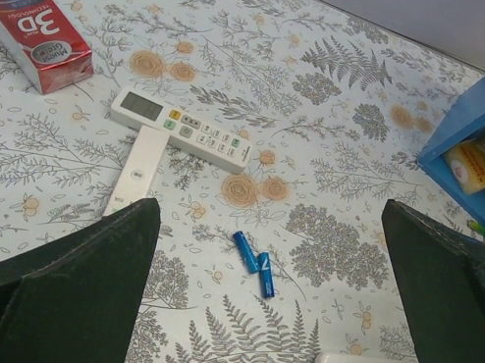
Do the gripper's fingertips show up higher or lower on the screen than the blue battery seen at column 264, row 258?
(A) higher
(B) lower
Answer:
(A) higher
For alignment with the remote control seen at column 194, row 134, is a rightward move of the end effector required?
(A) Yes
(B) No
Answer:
(B) No
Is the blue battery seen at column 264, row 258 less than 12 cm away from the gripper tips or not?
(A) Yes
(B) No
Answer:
(B) No
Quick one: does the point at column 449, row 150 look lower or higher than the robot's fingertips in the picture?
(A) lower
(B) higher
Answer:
(B) higher
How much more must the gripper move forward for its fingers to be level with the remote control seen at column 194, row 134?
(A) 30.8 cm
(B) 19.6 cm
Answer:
(B) 19.6 cm
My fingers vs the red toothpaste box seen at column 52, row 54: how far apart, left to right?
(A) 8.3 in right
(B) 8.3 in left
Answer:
(B) 8.3 in left
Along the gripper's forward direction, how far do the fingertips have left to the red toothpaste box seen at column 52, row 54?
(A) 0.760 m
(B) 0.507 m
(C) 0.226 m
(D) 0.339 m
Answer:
(C) 0.226 m
